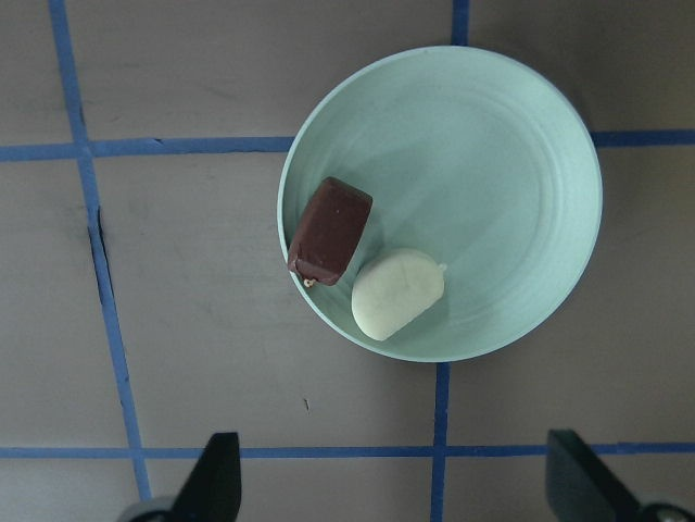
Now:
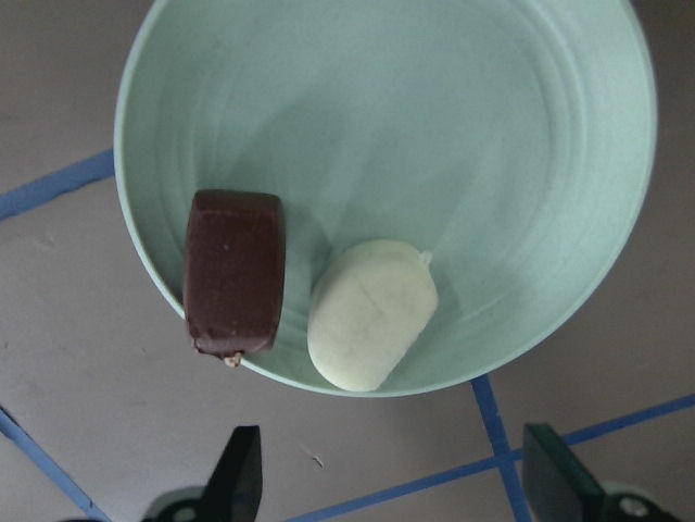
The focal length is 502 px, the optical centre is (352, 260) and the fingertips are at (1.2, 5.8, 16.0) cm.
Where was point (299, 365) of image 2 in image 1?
[334, 313]
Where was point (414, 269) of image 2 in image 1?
[435, 268]
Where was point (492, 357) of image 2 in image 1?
[460, 352]
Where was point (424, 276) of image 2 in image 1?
[439, 275]
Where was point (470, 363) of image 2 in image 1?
[444, 352]
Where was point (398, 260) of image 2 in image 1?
[427, 260]
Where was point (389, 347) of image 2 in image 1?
[404, 311]
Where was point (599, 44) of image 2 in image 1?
[577, 179]
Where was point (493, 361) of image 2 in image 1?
[460, 354]
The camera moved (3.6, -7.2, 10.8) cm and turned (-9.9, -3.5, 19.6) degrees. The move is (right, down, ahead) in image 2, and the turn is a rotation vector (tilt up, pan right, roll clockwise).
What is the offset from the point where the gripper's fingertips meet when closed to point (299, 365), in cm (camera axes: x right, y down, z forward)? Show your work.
In image 1: (334, 313)
Lens distortion: small
With the camera's turn undone = (334, 313) rotated by (9.9, 3.5, -19.6) degrees = (368, 225)
Shift in y = 225 - 365 = -140 px
Pixels from centre = 225 - 260 = -35 px
Depth = (focal length * move down - pixels from centre * move ahead) / shift = (502 * (-7.2) - (-35) * 10.8) / (-140) = (-3614.4 - (-378)) / (-140) = -3236.4 / (-140) = 23.1 cm
Right of the camera = (x - centre x) * depth / focal length = (299 - 352) * 23.1 / 502 = -2.4 cm
Down from the camera = (y - centre y) * depth / focal length = (365 - 260) * 23.1 / 502 = 4.8 cm
Offset = (right, down, depth) - fingertips = (-2.4, 4.8, 23.1) - (1.2, 5.8, 16.0) = (-3.6, -1.0, 7.1) cm
Between the fingers? no
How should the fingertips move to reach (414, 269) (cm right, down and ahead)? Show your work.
In image 1: (435, 268)
Lens distortion: small
With the camera's turn undone = (435, 268) rotated by (9.9, 3.5, -19.6) degrees = (451, 147)
Shift in y = 147 - 269 = -122 px
Pixels from centre = 147 - 260 = -113 px
Depth = (focal length * move down - pixels from centre * move ahead) / shift = (502 * (-7.2) - (-113) * 10.8) / (-122) = (-3614.4 - (-1220.4)) / (-122) = -2394 / (-122) = 19.6 cm
Right of the camera = (x - centre x) * depth / focal length = (414 - 352) * 19.6 / 502 = 2.4 cm
Down from the camera = (y - centre y) * depth / focal length = (269 - 260) * 19.6 / 502 = 0.4 cm
Offset = (right, down, depth) - fingertips = (2.4, 0.4, 19.6) - (1.2, 5.8, 16.0) = (1.2, -5.4, 3.6) cm
Between the fingers? no
